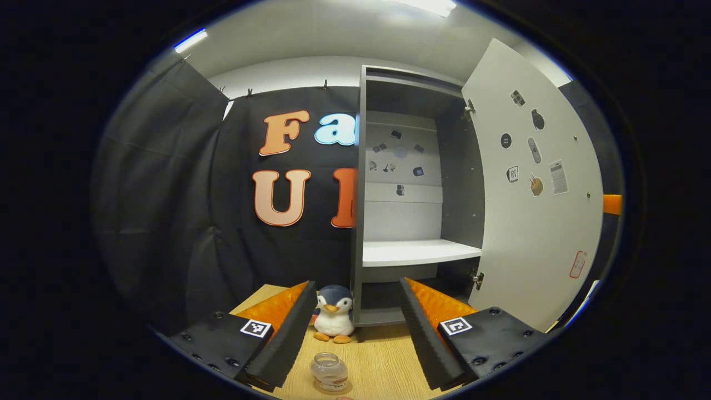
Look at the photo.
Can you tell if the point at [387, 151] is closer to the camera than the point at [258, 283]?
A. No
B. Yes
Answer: B
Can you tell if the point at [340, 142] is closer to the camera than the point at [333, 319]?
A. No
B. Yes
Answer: A
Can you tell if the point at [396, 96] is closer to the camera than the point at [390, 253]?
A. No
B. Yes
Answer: A
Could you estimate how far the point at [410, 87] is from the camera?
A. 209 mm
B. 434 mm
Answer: B
